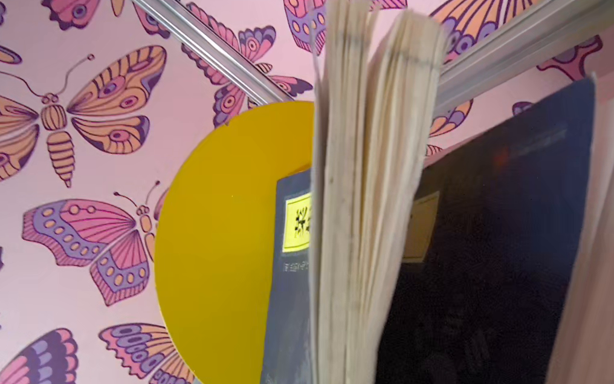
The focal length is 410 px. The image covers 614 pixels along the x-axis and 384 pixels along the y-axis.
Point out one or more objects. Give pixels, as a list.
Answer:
- dark cover (475, 305)

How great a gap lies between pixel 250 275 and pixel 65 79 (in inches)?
20.43

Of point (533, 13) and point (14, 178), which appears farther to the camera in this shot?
point (14, 178)

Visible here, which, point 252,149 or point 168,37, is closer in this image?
point 252,149

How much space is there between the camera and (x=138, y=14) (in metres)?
0.658

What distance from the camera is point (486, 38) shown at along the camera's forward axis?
0.346m

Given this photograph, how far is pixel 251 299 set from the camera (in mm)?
253

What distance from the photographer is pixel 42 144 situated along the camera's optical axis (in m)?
0.607

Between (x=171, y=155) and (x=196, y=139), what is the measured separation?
0.143 feet

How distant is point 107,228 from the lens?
61.4 centimetres

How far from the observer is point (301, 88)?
0.631m

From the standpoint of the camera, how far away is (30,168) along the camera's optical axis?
1.966ft

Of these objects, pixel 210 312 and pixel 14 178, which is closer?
pixel 210 312

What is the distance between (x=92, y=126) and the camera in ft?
2.051

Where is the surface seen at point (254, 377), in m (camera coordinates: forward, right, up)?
(0.246, -0.031, -0.106)

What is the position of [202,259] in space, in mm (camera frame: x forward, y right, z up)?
(250, -62, -39)

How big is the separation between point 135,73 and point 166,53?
0.180ft

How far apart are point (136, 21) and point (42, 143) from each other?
216 millimetres
